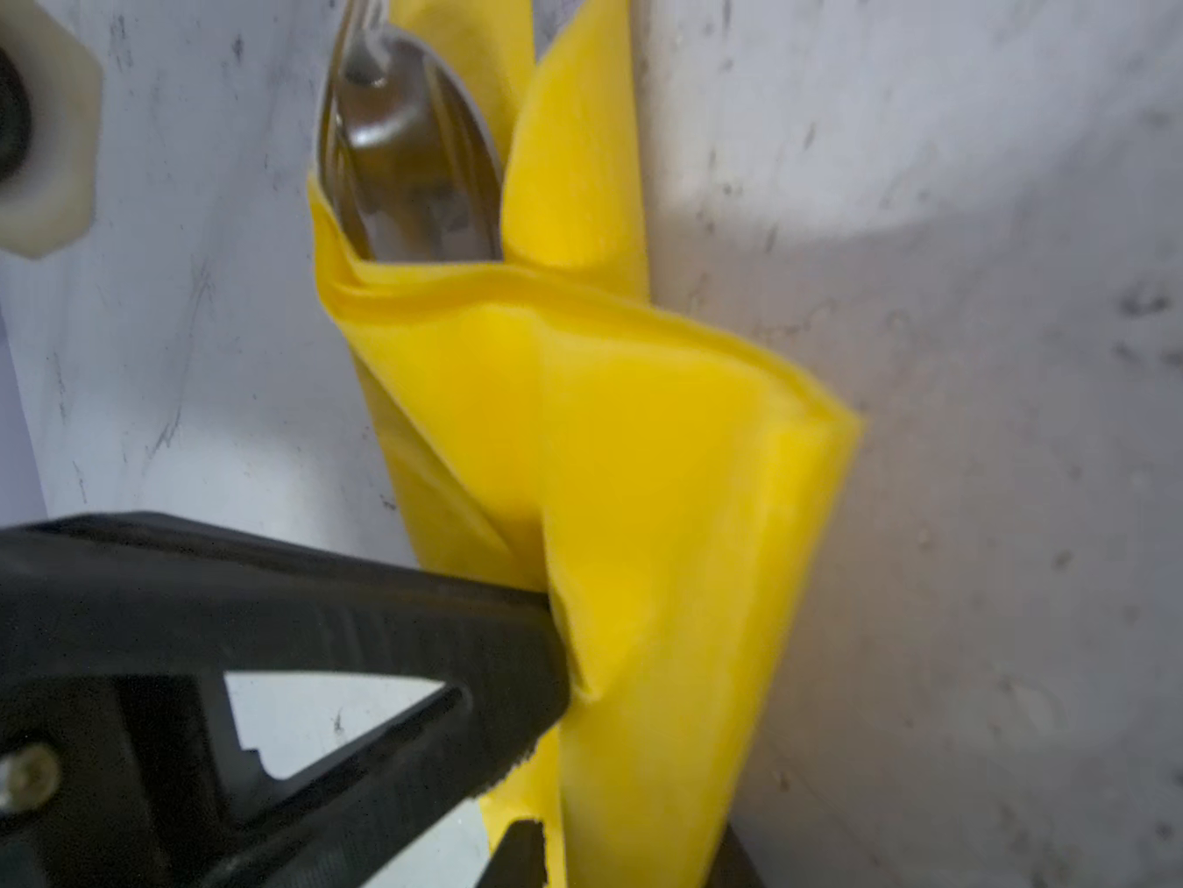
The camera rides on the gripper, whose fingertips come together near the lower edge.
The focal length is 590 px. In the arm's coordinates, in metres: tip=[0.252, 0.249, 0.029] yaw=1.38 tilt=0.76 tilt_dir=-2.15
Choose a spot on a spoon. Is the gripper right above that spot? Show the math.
Spoon: at (408, 162)
Where the gripper would land: (605, 846)
Error right in the image ≈ -0.032 m
Error up in the image ≈ 0.099 m
Image right, in the arm's axes = (cos(yaw), sin(yaw)) = (cos(1.38), sin(1.38)) = (0.190, 0.982)
Image up, in the arm's axes = (-sin(yaw), cos(yaw)) = (-0.982, 0.190)
Move = error right × image right + error up × image up = -0.032 × (0.190, 0.982) + 0.099 × (-0.982, 0.190) = (-0.103, -0.013) m
Target = tip + move = (0.252, 0.249) + (-0.103, -0.013) = (0.149, 0.236) m
Distance to move = √((-0.103)² + (-0.013)²) = 0.104 m
Lined up (within 0.02 m)? 0.104 ≥ 0.02, so no
